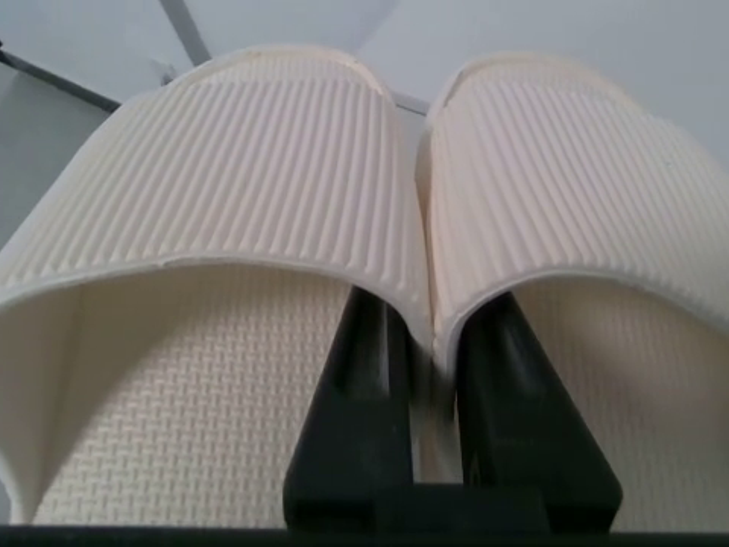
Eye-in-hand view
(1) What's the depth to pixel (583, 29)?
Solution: 34.1 centimetres
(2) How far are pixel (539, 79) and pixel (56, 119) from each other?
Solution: 176.3 centimetres
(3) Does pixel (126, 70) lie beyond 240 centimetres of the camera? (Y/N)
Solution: N
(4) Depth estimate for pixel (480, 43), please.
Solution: 35.3 centimetres
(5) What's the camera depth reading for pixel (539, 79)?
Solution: 16.1 centimetres
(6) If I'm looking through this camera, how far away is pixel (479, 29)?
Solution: 35.8 centimetres
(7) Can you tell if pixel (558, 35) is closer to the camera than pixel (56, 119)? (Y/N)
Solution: Y
